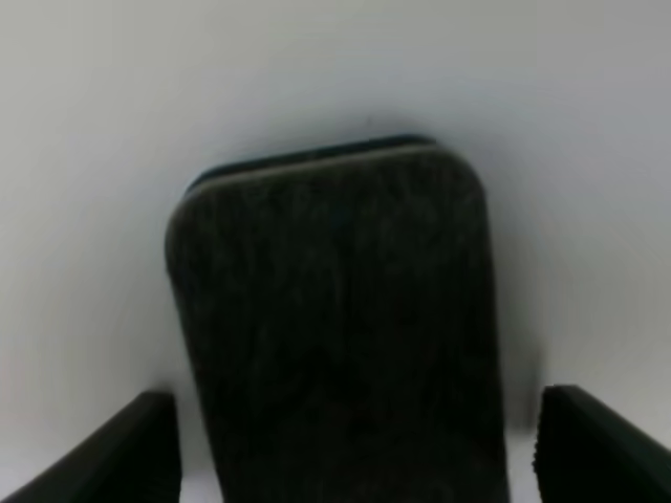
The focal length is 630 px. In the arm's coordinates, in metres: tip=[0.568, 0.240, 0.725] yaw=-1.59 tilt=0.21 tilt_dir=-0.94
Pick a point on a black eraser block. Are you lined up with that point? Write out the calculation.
Black eraser block: pixel (336, 335)
Spot straight below the gripper: (358, 410)
Error right in the picture ≈ -0.006 m
Error up in the picture ≈ 0.022 m
Picture right, in the arm's axes = (cos(yaw), sin(yaw)) = (cos(-1.59), sin(-1.59)) = (-0.019, -1.000)
Picture up, in the arm's axes = (-sin(yaw), cos(yaw)) = (1.000, -0.019)
Move = error right × picture right + error up × picture up = -0.006 × (-0.019, -1.000) + 0.022 × (1.000, -0.019) = (0.022, 0.006) m
Target = tip + move = (0.568, 0.240) + (0.022, 0.006) = (0.590, 0.246) m
Distance to move = √(0.022² + 0.006²) = 0.023 m
Lined up (within 0.02 m)? 0.023 ≥ 0.02, so no
